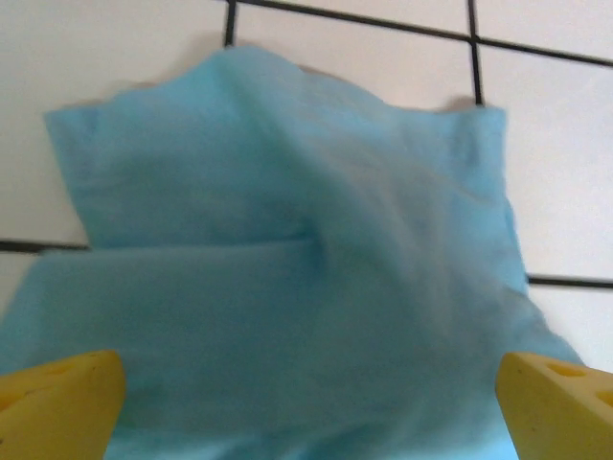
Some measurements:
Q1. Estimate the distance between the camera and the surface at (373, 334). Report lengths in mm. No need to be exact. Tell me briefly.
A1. 113 mm or so.

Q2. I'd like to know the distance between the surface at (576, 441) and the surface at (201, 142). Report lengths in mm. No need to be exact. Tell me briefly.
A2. Just about 120 mm.

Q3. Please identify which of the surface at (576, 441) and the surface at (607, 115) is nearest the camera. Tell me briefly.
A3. Closer: the surface at (576, 441)

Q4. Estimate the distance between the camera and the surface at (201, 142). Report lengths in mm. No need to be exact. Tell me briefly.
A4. I'd estimate 122 mm.

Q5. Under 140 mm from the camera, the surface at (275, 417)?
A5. yes

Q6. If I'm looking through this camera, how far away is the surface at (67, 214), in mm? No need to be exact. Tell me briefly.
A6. Maybe 114 mm.

